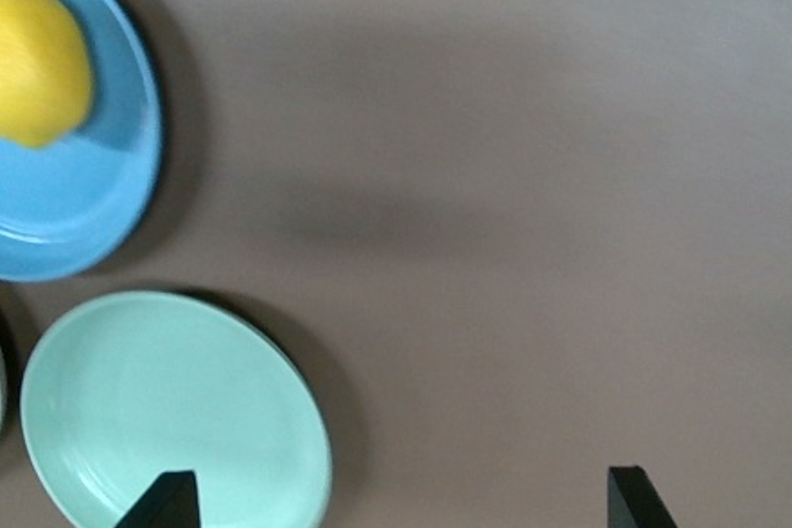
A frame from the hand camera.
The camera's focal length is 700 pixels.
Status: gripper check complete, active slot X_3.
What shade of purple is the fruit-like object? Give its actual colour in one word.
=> Yellow
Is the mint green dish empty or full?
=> The mint green dish is empty.
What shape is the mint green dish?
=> It is round.
How much space is there between your fingertips and the lemon located at <17, 60>? Reply in plain English.
=> The fingertips are 29.7 cm from the lemon located at <17, 60>.
what in-plane offset gets the end effector aligned with the blue plate located at <52, 212> in the wrist cam view
Reply in plain English.
=> Correction is 21.7 cm left and 3.9 cm up.
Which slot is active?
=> The active slot is X_3.
